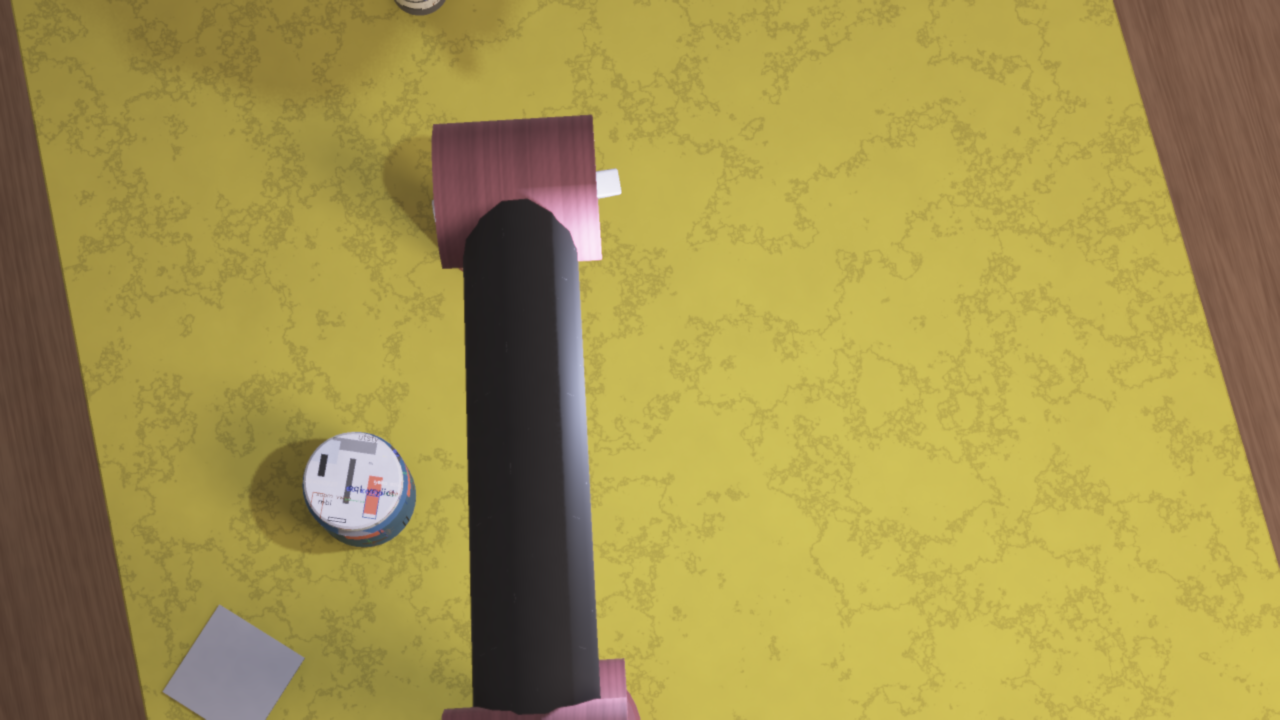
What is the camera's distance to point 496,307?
1356 mm

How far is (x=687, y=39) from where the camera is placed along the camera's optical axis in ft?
6.691

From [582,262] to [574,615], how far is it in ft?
2.518

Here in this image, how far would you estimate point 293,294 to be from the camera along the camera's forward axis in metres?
1.991

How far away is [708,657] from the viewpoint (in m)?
1.927

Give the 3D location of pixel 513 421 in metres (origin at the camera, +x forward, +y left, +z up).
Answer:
(1.315, 0.072, -0.035)

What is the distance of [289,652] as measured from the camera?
6.311 ft

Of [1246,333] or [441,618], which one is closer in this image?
[441,618]

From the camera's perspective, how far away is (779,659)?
6.320ft

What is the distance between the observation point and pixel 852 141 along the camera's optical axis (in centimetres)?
202.0

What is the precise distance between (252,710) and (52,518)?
0.824 m

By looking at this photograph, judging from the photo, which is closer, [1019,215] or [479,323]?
[479,323]

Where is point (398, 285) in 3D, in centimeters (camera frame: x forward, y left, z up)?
(199.3, 20.8, 6.4)

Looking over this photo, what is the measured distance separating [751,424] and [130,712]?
984 millimetres

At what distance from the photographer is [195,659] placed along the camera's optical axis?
75.69 inches

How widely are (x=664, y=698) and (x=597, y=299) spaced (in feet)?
1.130

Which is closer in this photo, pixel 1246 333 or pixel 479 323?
pixel 479 323
